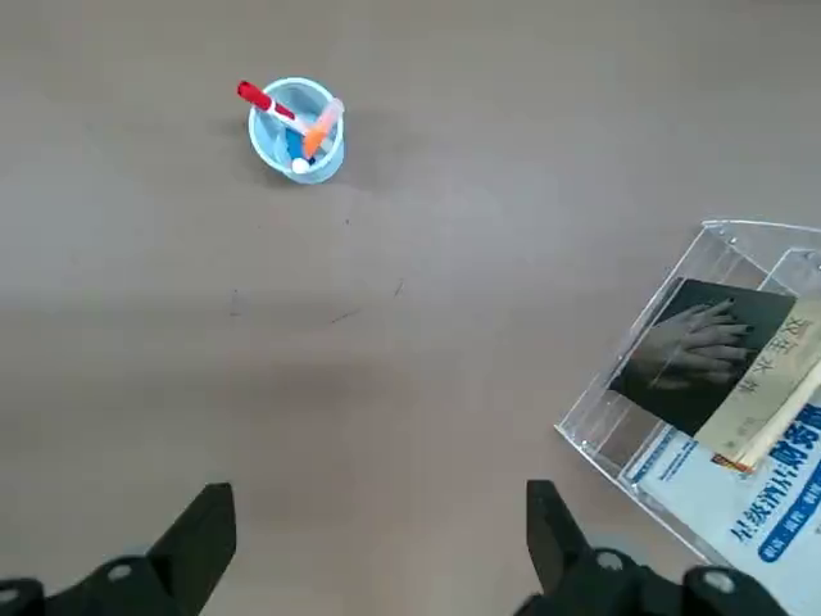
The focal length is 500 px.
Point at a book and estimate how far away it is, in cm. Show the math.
Location: (725, 366)
Opposite edges: (684, 431), (772, 293)
Size in the image = sqrt((772 - 684)^2 + (431 - 293)^2) = 164 px
Real size ≈ 16.1 cm
Distance from the camera = focal length * real size / size in the image = 500 * 16.1 / 164 = 49.1 cm
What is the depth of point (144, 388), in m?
0.595
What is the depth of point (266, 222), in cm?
58.1
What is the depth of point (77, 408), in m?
0.594
